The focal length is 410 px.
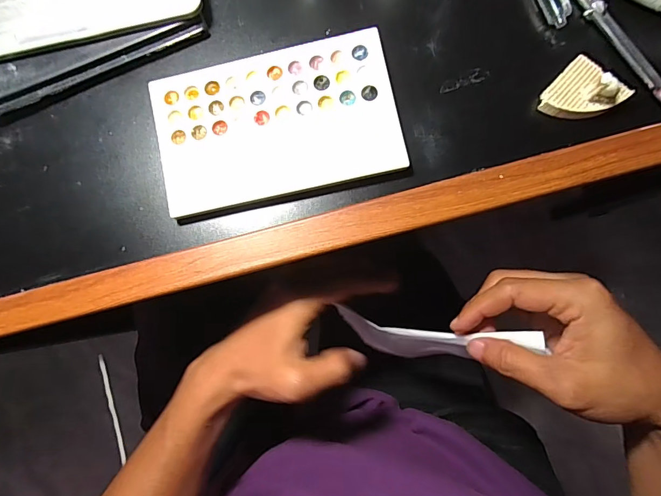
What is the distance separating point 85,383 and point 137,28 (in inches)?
41.93

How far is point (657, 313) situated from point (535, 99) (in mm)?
1142

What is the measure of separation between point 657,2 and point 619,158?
0.304 feet

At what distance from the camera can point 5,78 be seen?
0.248 metres

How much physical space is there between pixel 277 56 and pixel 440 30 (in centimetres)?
10.8

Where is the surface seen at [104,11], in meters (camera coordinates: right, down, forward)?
(-0.146, -0.153, 0.250)

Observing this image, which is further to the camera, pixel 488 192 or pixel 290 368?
pixel 290 368

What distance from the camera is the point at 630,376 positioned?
25.2 cm

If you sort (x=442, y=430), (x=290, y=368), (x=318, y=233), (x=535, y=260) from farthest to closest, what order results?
(x=535, y=260)
(x=442, y=430)
(x=290, y=368)
(x=318, y=233)

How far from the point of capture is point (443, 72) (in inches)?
10.60

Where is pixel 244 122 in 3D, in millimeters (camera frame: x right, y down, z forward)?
(-55, -80, 255)

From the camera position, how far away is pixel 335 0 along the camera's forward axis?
0.910ft

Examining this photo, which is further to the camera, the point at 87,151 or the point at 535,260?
the point at 535,260

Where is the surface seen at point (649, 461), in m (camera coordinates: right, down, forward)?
(0.211, 0.143, 0.291)

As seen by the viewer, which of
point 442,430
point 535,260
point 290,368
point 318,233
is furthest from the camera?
point 535,260

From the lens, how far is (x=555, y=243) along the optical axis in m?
1.043

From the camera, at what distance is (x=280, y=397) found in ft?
0.932

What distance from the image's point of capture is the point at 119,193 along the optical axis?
0.848 ft

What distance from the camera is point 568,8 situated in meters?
0.267

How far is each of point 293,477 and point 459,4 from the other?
0.371 meters

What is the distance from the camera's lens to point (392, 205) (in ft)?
0.844

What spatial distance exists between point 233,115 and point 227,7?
3.28 inches

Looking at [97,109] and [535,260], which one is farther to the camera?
[535,260]
